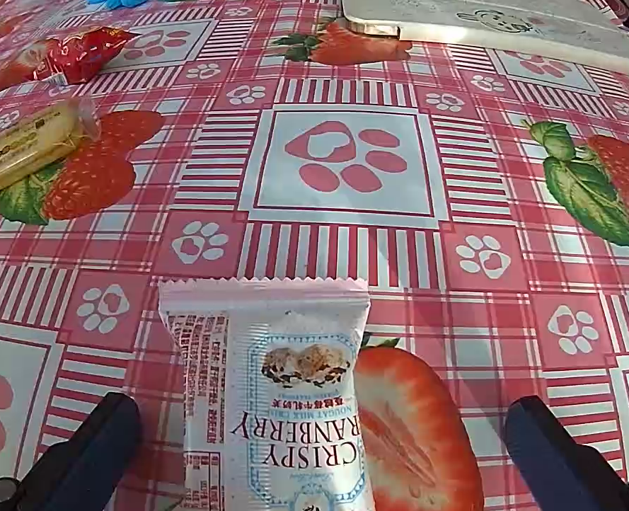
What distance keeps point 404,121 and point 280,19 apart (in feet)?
0.45

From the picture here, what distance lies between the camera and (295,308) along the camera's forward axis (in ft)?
0.36

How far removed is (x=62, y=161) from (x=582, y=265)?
224 mm

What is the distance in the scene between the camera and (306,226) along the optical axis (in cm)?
14.9

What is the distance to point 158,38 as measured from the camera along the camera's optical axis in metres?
0.25

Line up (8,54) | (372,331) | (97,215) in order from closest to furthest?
1. (372,331)
2. (97,215)
3. (8,54)

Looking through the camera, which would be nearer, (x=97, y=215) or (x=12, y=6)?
(x=97, y=215)

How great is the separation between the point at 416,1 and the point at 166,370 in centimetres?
27.6

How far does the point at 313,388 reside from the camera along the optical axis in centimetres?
9.6

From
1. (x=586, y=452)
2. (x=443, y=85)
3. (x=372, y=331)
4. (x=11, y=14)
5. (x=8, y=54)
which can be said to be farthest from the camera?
(x=11, y=14)

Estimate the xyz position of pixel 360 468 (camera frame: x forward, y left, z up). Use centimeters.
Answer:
(8.8, -1.0, -4.7)

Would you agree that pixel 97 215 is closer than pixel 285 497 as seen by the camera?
No

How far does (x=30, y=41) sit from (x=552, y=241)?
40.4 cm

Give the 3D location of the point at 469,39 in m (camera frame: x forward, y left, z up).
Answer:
(0.236, -0.095, 0.135)

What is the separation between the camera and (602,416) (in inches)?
4.10

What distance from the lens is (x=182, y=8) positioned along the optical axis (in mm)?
286

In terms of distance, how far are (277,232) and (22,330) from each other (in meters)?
0.10

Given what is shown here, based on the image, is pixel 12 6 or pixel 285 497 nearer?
pixel 285 497

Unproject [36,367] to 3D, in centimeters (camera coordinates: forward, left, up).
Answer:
(11.6, 8.9, -3.5)

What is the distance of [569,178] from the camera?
0.539 feet

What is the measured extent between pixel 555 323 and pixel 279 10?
26.1 cm

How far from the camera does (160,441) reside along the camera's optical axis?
10.5 centimetres

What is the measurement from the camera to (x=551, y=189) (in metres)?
0.16
